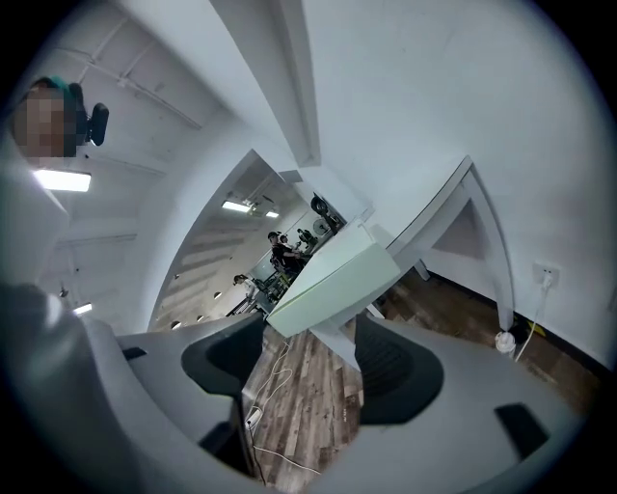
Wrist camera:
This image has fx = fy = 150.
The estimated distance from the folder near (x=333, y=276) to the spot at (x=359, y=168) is 83.6 centimeters.
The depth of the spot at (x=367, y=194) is 101.5 centimeters.
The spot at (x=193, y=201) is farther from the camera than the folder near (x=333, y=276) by 144.9 centimeters.
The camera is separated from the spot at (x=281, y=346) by 206.8 centimeters.
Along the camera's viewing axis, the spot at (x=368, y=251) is 18.4 centimeters out.
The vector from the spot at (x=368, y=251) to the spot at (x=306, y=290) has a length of 11.0 centimeters.
